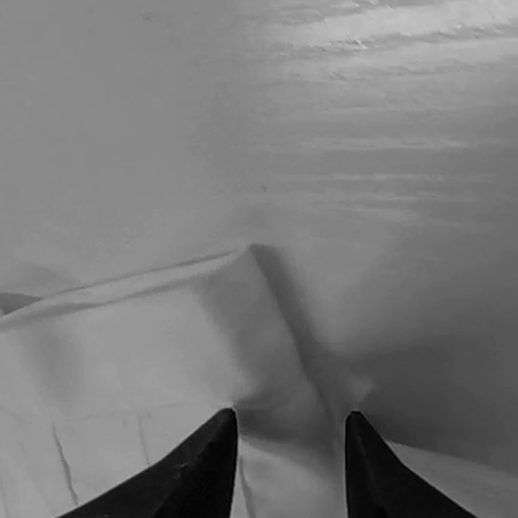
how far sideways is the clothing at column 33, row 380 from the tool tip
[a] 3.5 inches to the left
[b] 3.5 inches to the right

a

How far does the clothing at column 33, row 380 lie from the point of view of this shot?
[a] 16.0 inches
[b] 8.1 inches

b

